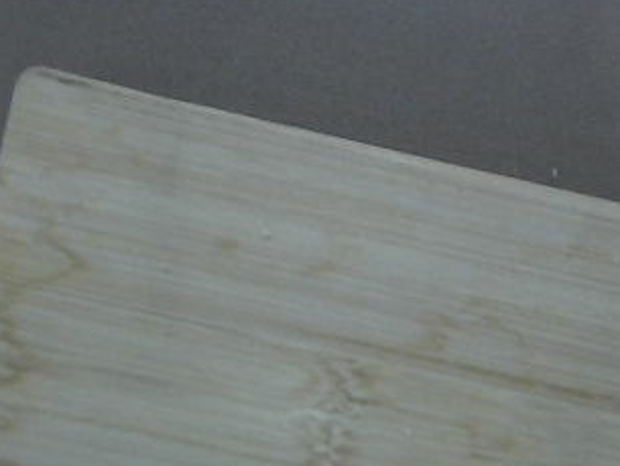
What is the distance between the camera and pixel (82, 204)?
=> Pixel (82, 204) sits about 7.2 in away.
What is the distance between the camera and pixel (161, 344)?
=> Pixel (161, 344) sits about 7.2 in away.
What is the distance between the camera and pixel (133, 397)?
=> Pixel (133, 397) sits about 7.2 in away.
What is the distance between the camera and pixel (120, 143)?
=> Pixel (120, 143) sits about 7.2 in away.
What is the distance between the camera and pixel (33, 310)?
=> Pixel (33, 310) sits about 7.2 in away.
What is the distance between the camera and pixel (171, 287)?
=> Pixel (171, 287) sits about 7.3 in away.
